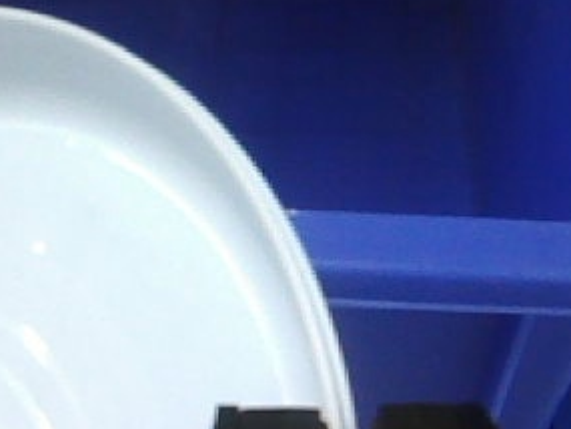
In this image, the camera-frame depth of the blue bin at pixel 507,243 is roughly 0.227 meters.
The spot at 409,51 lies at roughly 0.526 meters from the camera.
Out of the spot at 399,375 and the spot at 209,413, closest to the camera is the spot at 209,413.
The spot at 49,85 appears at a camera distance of 0.157 meters.
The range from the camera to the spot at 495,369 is 0.266 meters.
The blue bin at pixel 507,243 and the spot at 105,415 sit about 0.114 meters from each other.
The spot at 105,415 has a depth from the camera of 0.147 meters.
